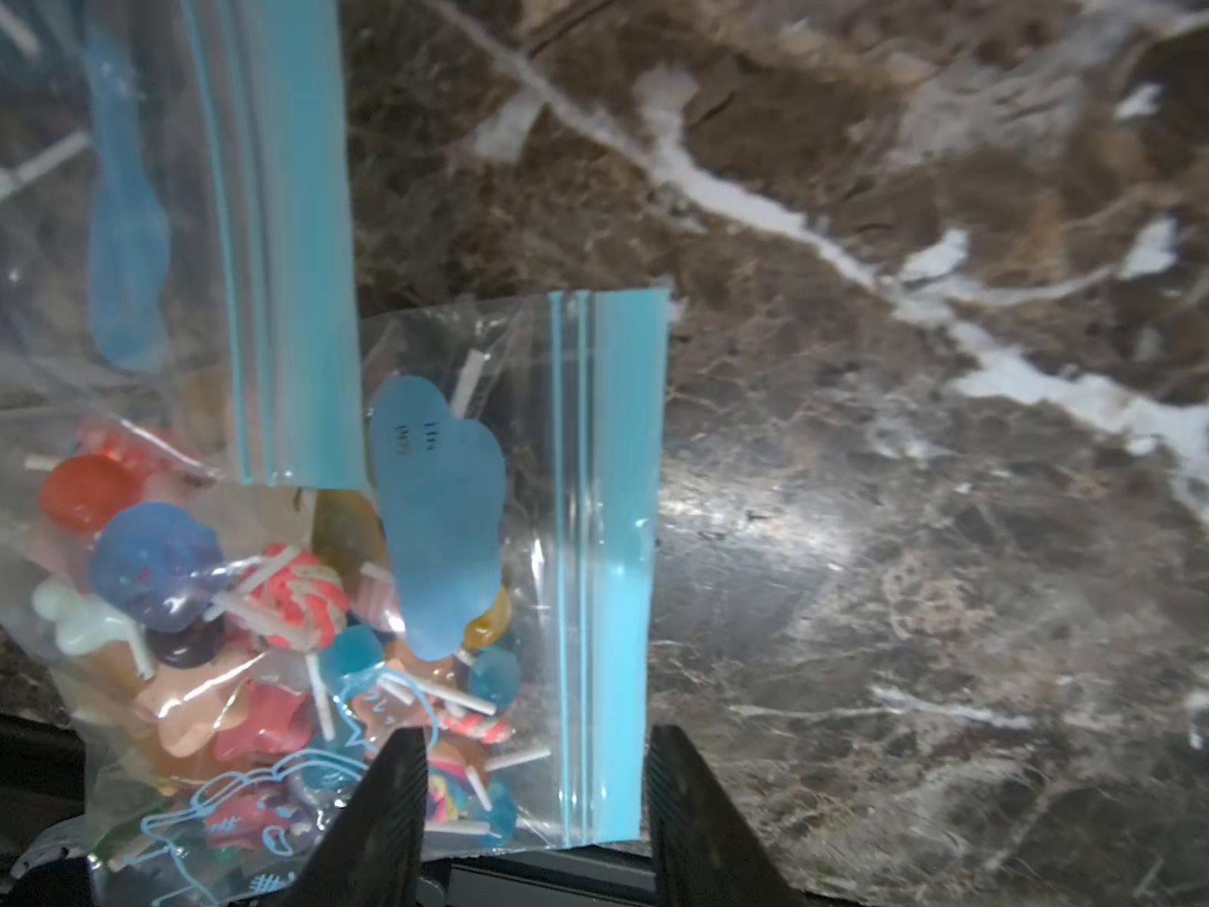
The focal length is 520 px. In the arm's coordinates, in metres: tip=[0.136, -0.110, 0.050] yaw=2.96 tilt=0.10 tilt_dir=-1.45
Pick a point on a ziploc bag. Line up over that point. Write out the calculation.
Ziploc bag: pixel (440, 603)
Going straight down, the gripper lands at: (538, 614)
Gap right in the image ≈ -0.021 m
Gap up in the image ≈ 0.013 m
Image right, in the arm's axes = (cos(yaw), sin(yaw)) = (cos(2.96), sin(2.96)) = (-0.984, 0.181)
Image up, in the arm's axes = (-sin(yaw), cos(yaw)) = (-0.181, -0.984)
Move = gap right * image right + gap up * image up = -0.021 * (-0.984, 0.181) + 0.013 * (-0.181, -0.984) = (0.018, -0.017) m
Goal = tip + move = (0.136, -0.110) + (0.018, -0.017) = (0.154, -0.127) m
Length of the move = sqrt(0.018^2 + (-0.017)^2) = 0.025 m
Lined up before moving (within 0.02 m)? 0.025 >= 0.02, so no
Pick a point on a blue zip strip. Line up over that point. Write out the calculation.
Blue zip strip: pixel (198, 46)
Going straight down, the gripper lands at: (538, 614)
Gap right in the image ≈ -0.049 m
Gap up in the image ≈ 0.109 m
Image right, in the arm's axes = (cos(yaw), sin(yaw)) = (cos(2.96), sin(2.96)) = (-0.984, 0.181)
Image up, in the arm's axes = (-sin(yaw), cos(yaw)) = (-0.181, -0.984)
Move = gap right * image right + gap up * image up = -0.049 * (-0.984, 0.181) + 0.109 * (-0.181, -0.984) = (0.028, -0.116) m
Goal = tip + move = (0.136, -0.110) + (0.028, -0.116) = (0.164, -0.226) m
Length of the move = sqrt(0.028^2 + (-0.116)^2) = 0.119 m
Lined up before moving (within 0.02 m)? 0.119 >= 0.02, so no
